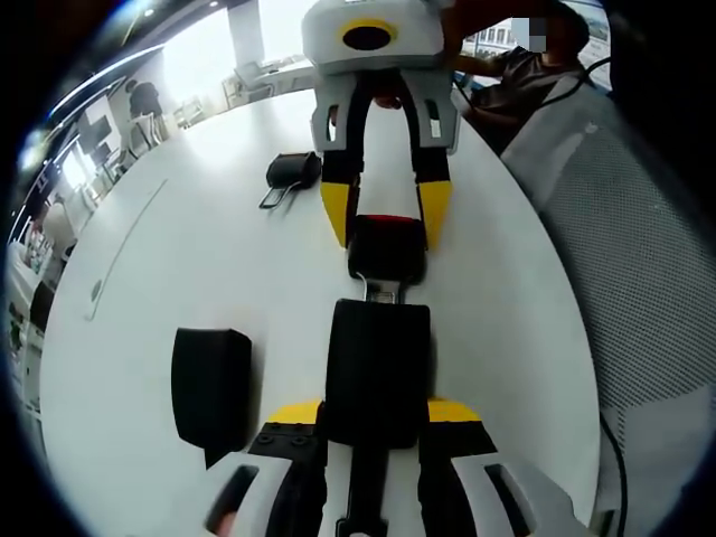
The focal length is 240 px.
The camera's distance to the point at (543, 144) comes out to 193 mm.
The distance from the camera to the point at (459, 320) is 145 mm.
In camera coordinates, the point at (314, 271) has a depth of 166 mm.
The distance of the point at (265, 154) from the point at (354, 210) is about 210 mm.
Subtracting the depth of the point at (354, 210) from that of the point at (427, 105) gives -47 mm.
